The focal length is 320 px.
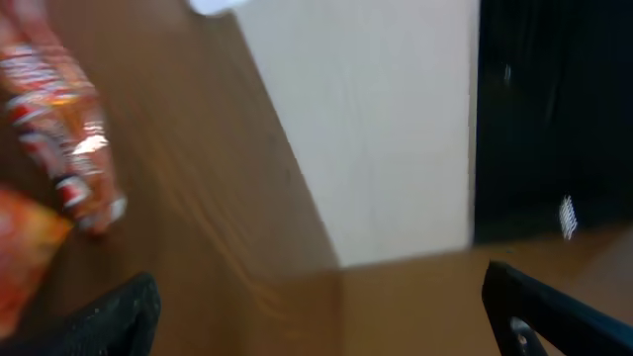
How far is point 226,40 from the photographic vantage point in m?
0.447

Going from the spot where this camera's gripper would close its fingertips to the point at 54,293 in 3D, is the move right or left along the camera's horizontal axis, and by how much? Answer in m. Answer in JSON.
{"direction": "left", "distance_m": 0.140}

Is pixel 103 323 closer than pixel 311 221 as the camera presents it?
Yes

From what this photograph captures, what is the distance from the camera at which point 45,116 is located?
0.172 meters

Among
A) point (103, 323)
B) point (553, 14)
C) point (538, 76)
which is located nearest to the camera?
point (103, 323)

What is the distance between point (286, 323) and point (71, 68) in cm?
42.2

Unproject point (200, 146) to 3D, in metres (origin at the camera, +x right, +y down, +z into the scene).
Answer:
(-0.120, -0.032, 0.339)

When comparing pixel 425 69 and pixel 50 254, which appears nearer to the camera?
pixel 50 254

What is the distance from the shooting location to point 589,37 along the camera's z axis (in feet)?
1.631

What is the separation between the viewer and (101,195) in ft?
0.617

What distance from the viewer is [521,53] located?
1.691ft

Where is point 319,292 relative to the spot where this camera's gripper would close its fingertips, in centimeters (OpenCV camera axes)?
(1.4, 21.6, 60.2)

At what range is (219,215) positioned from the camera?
0.351 m

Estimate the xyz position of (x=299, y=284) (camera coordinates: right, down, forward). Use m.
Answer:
(-0.026, 0.193, 0.574)

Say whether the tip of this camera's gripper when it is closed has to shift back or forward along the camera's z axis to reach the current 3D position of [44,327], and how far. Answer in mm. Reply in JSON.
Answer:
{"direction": "forward", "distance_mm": 69}

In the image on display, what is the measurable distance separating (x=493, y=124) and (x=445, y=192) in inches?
6.99

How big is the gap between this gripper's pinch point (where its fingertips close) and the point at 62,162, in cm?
16.5

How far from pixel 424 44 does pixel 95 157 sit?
18.72 inches

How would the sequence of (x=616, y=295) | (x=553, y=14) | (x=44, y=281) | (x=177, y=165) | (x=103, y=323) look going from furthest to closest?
1. (x=616, y=295)
2. (x=553, y=14)
3. (x=177, y=165)
4. (x=44, y=281)
5. (x=103, y=323)

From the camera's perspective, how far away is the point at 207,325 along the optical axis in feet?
0.969

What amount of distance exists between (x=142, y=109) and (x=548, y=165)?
2.428 ft

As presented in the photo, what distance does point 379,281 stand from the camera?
855 mm

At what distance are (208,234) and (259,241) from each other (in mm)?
125

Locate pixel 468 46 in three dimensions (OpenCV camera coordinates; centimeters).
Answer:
(24.3, -20.4, 50.2)

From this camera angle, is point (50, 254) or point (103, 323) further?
point (50, 254)

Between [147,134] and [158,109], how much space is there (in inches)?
1.26

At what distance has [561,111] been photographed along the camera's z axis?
57.8 centimetres
